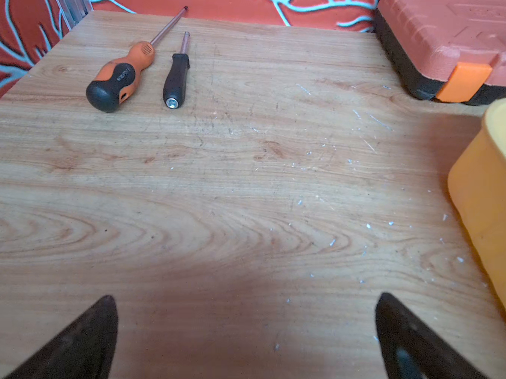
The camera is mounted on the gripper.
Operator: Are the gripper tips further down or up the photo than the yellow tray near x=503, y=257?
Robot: In the photo, the gripper tips appear further down.
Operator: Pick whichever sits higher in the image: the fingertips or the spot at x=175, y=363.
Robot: The fingertips are higher in the image.
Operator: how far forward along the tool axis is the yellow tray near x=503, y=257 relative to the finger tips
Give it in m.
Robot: Still 0.050 meters.
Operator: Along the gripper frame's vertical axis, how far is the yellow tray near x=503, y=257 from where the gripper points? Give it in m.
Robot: It's 0.029 meters down in the gripper's frame.
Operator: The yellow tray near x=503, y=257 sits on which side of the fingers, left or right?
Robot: That's right.
